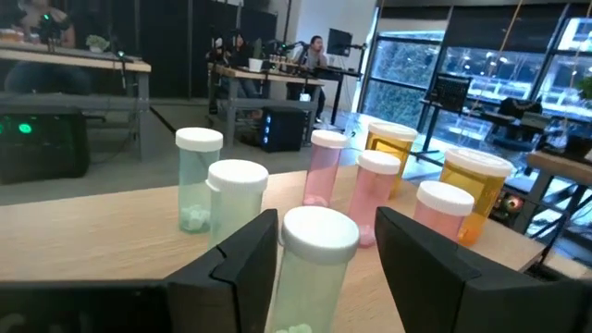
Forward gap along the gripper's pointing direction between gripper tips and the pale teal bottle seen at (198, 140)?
2.7 in.
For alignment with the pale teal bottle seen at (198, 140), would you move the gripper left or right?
Left.
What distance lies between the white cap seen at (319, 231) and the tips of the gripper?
0.3 in.
